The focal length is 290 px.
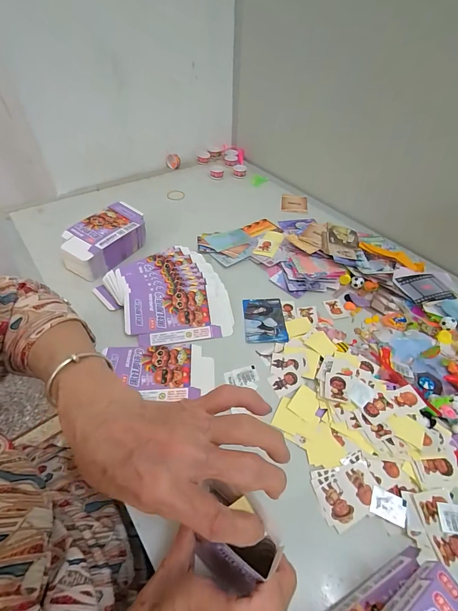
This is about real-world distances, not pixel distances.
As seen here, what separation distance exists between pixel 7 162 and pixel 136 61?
1.696 ft

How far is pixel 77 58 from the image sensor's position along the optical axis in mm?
523

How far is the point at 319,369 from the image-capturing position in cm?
38.6

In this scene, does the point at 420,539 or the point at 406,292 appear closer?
the point at 420,539

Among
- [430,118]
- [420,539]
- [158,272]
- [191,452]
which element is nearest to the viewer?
[191,452]

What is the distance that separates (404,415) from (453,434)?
64mm

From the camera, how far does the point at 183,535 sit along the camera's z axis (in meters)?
0.25

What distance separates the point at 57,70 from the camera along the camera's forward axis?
56.3 cm

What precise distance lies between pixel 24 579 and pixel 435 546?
34.1 centimetres

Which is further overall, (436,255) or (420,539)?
(436,255)

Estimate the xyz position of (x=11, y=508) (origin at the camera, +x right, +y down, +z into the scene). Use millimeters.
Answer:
(-152, 142, 213)

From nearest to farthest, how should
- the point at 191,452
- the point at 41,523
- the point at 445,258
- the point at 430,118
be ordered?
the point at 191,452 → the point at 41,523 → the point at 430,118 → the point at 445,258

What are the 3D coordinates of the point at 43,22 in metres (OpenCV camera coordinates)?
(-0.302, -0.464, 0.490)

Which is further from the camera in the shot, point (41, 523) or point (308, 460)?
point (308, 460)

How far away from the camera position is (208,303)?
1.453ft

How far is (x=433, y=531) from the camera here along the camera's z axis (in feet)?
0.90

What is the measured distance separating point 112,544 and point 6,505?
0.498 feet

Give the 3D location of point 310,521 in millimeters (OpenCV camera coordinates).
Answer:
(80, 210, 284)

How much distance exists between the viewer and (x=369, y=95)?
1.242ft

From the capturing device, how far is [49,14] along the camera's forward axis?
18.56 inches

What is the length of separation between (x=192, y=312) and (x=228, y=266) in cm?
13.9

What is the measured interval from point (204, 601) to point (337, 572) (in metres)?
0.14

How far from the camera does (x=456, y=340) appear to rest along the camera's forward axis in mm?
421
